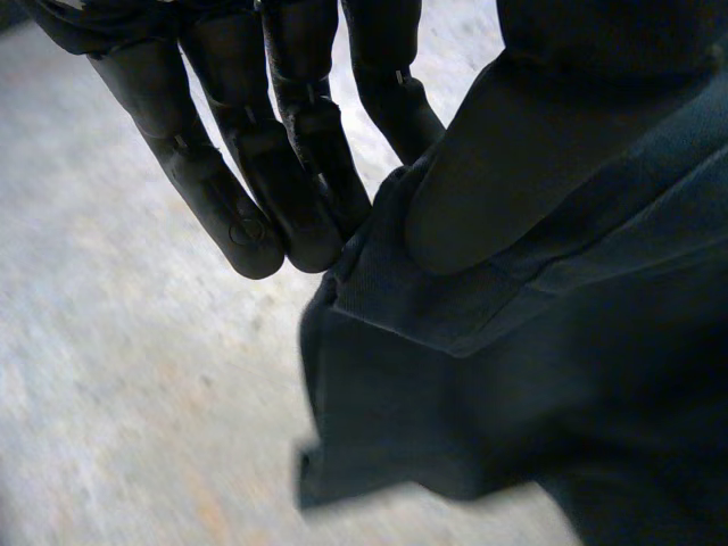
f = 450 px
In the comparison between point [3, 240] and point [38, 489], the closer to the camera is point [38, 489].
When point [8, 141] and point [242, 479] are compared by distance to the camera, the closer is point [242, 479].
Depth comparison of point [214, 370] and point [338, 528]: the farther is point [214, 370].
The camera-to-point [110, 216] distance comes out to 76 cm.
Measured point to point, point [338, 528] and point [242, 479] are 13 cm apart.
